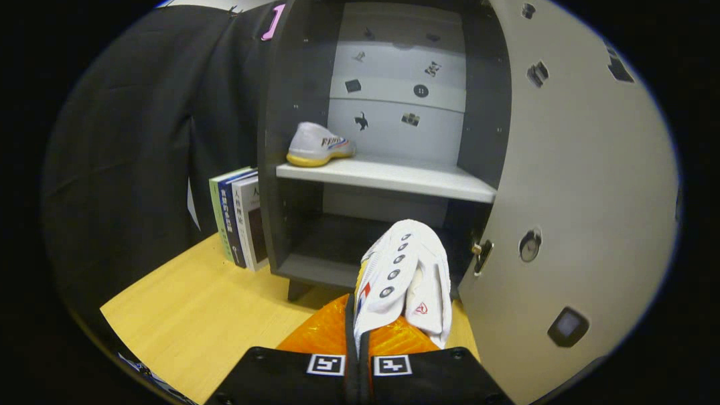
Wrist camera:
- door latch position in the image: 482,256
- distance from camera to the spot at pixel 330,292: 448 mm
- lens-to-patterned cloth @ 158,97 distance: No patterned cloth in view
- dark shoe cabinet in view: Yes
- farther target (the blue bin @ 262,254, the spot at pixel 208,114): Not found
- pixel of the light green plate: Light green plate not found
